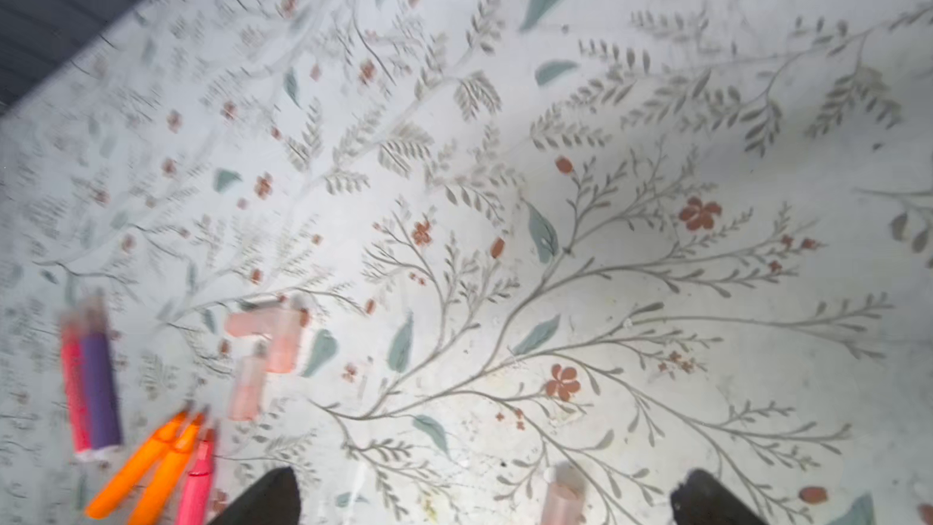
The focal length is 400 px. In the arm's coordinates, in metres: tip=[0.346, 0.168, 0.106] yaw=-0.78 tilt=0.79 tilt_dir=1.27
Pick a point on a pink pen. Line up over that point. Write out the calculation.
Pink pen: pixel (197, 487)
Going straight down, the gripper lands at: (574, 429)
Error right in the picture ≈ -0.244 m
Error up in the picture ≈ -0.046 m
Picture right, in the arm's axes = (cos(yaw), sin(yaw)) = (cos(-0.78), sin(-0.78)) = (0.711, -0.703)
Picture up, in the arm's axes = (-sin(yaw), cos(yaw)) = (0.703, 0.711)
Move = error right × picture right + error up × picture up = -0.244 × (0.711, -0.703) + (-0.046) × (0.703, 0.711) = (-0.206, 0.139) m
New position = tip + move = (0.346, 0.168) + (-0.206, 0.139) = (0.140, 0.307) m
Length of the move = √((-0.206)² + 0.139²) = 0.249 m
Already lined up (within 0.02 m)? 0.249 ≥ 0.02, so no
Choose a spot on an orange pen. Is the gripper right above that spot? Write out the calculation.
Orange pen: pixel (149, 509)
Going straight down, the gripper lands at: (574, 429)
Error right in the picture ≈ -0.295 m
Error up in the picture ≈ -0.065 m
Picture right, in the arm's axes = (cos(yaw), sin(yaw)) = (cos(-0.78), sin(-0.78)) = (0.711, -0.703)
Picture up, in the arm's axes = (-sin(yaw), cos(yaw)) = (0.703, 0.711)
Move = error right × picture right + error up × picture up = -0.295 × (0.711, -0.703) + (-0.065) × (0.703, 0.711) = (-0.255, 0.161) m
New position = tip + move = (0.346, 0.168) + (-0.255, 0.161) = (0.091, 0.329) m
Length of the move = √((-0.255)² + 0.161²) = 0.302 m
Lined up (within 0.02 m)? 0.302 ≥ 0.02, so no
